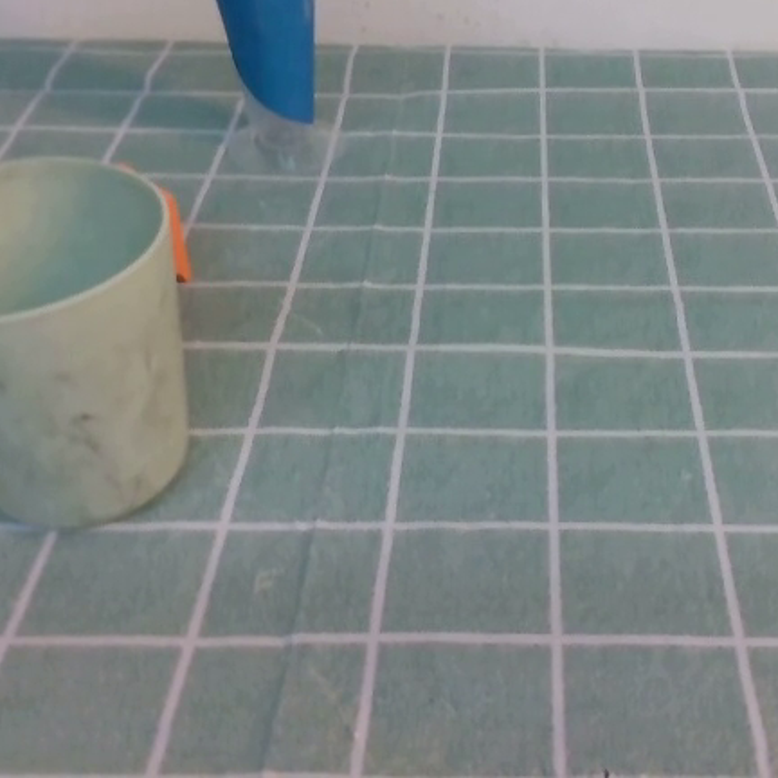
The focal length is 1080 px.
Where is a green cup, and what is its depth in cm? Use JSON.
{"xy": [54, 337], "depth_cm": 26.3}
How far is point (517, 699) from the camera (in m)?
0.28
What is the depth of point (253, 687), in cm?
27.9
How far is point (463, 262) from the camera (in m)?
0.43
